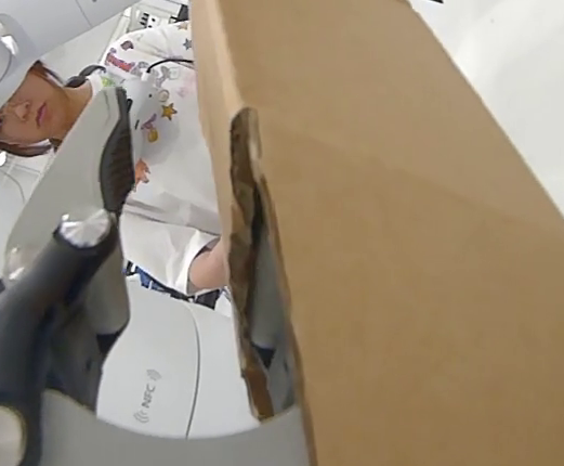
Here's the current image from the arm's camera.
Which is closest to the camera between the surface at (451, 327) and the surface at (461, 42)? The surface at (451, 327).
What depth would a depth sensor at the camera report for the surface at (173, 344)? 46.9 cm.
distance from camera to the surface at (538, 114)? 35.2 cm.
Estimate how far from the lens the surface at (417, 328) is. 7.6 cm.
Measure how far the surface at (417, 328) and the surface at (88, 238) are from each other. 4.8 cm.
